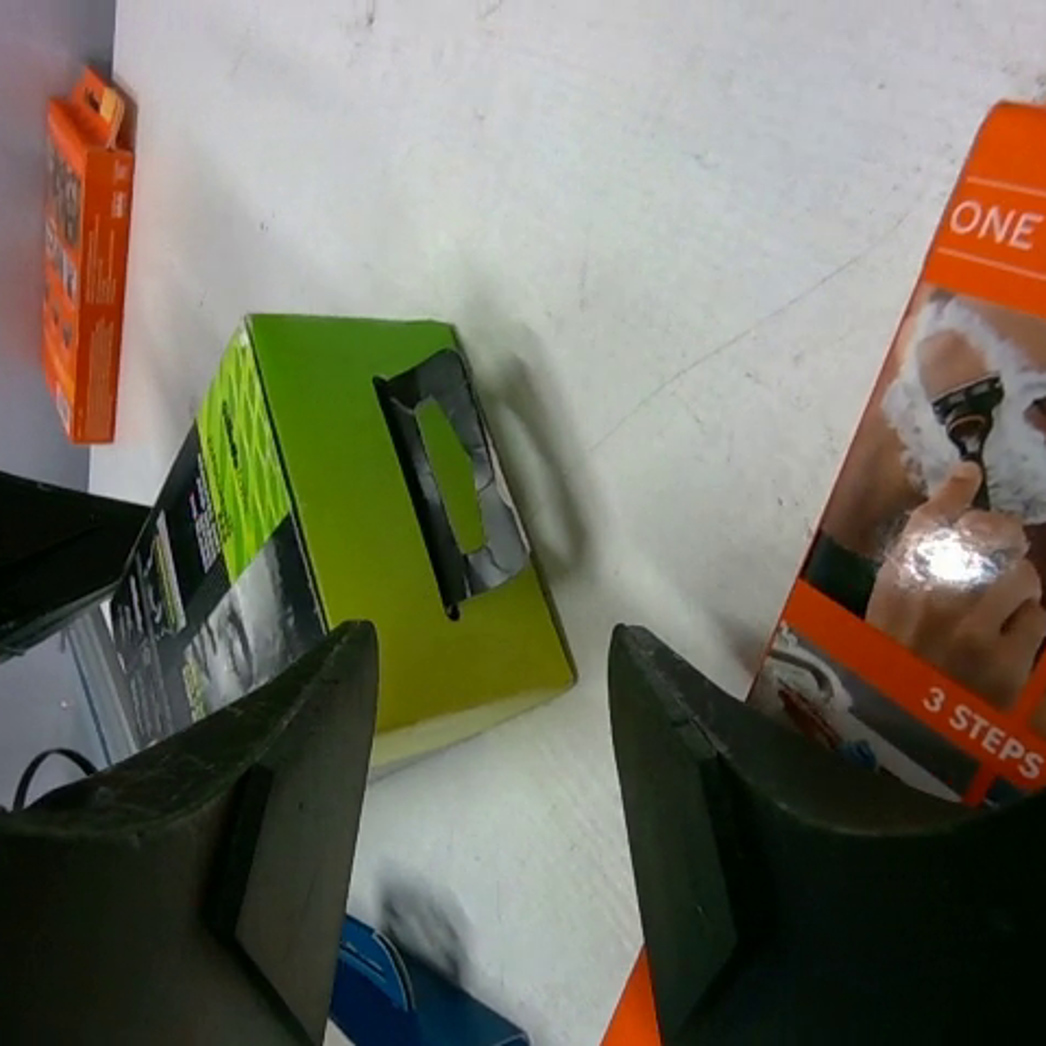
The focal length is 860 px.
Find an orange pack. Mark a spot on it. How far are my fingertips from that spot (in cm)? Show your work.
Where the fingertips would meet: pixel (477, 628), depth ≈ 14.9 cm
Orange pack: pixel (90, 162), depth ≈ 42.6 cm
Ahead = object depth - fingertip depth = 42.6 - 14.9 = 27.7 cm
Right of the fingertips ≈ -20.0 cm
Down from the fingertips ≈ -19.8 cm
Distance = √(ahead² + right² + down²) = √(27.7² + (-20.0)² + (-19.8)²) = 39.5 cm
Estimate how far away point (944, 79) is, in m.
0.116
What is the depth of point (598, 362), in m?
0.176
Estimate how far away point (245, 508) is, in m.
0.193
